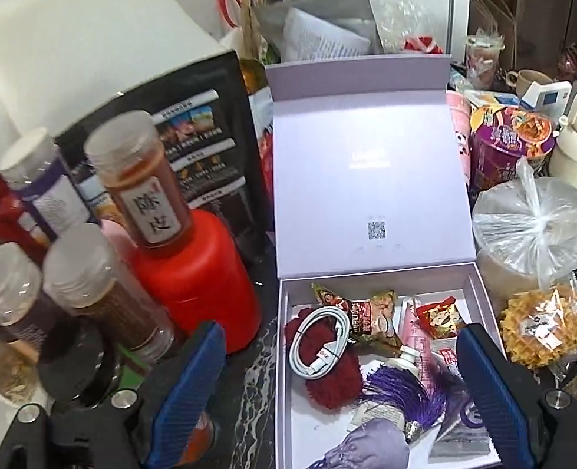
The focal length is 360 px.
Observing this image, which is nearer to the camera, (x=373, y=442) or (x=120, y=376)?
(x=120, y=376)

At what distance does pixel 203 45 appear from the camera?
500 millimetres

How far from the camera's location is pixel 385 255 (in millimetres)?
379

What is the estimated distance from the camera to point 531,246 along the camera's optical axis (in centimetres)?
31.6

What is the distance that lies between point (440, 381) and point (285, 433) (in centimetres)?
16.3

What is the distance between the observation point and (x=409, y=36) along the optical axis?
1.932 ft

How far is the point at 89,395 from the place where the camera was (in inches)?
8.25

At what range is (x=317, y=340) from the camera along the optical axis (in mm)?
341

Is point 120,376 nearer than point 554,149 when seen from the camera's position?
Yes

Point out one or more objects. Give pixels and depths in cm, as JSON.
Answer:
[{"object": "lilac drawstring pouch", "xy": [368, 448], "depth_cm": 27.8}, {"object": "waffle packet", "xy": [544, 324], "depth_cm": 30.4}, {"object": "red canister", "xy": [197, 277], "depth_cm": 31.0}, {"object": "foil sachet", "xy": [462, 433], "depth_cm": 27.2}, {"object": "purple tassel", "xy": [409, 398], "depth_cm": 31.0}, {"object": "dark red pompom", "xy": [339, 380], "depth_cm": 31.6}]

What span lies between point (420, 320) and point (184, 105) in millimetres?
330

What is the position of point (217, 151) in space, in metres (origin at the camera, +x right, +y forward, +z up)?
(-0.076, 0.367, 0.086)

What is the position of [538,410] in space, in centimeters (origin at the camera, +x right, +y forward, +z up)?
(6.0, 6.6, -4.5)

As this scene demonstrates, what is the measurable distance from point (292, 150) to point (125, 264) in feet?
0.782

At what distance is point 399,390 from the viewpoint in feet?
1.036

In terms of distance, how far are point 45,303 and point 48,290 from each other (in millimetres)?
11

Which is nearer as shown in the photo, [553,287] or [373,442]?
[373,442]

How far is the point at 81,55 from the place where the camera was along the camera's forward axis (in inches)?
13.82
